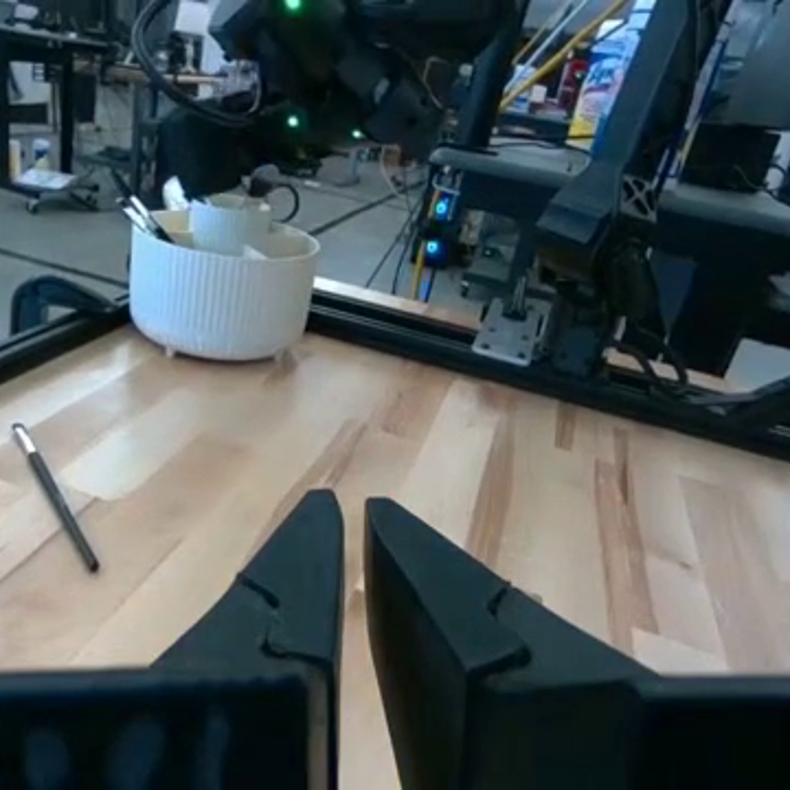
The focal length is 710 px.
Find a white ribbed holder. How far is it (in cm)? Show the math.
Position in the image: (218, 306)
Edge pixels: (130, 274), (308, 301)
Size in the image = √((308 − 130)² + (301 − 274)²) = 180 px
Physical size ≈ 13.9 cm
Depth = focal length × physical size / size in the image = 710 × 13.9 / 180 = 54.8 cm
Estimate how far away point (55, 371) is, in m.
0.50
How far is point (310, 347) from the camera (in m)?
0.62
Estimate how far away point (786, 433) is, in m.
0.56
